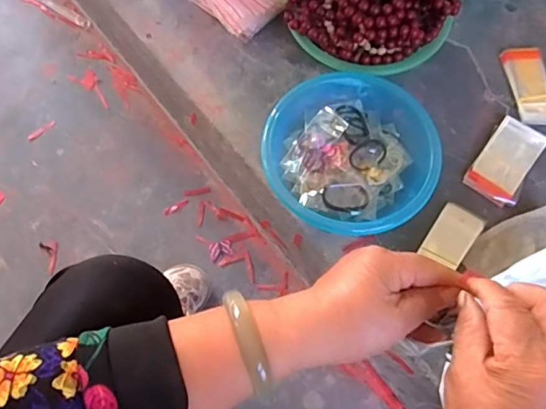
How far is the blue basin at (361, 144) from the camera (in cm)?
67.2
